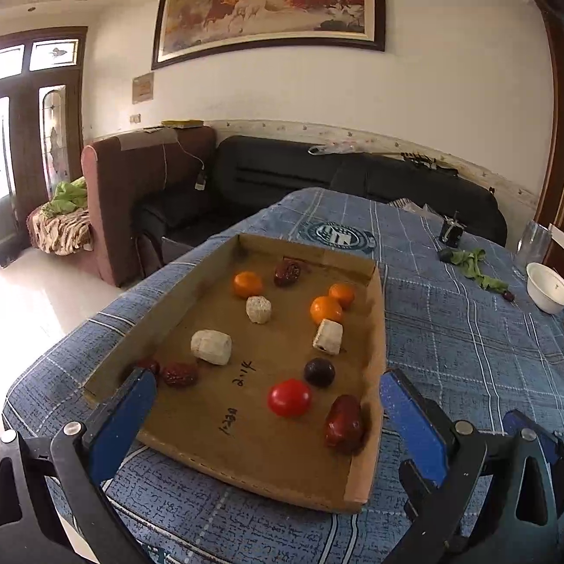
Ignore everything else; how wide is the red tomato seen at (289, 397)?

32 millimeters.

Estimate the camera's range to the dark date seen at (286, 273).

328 millimeters.

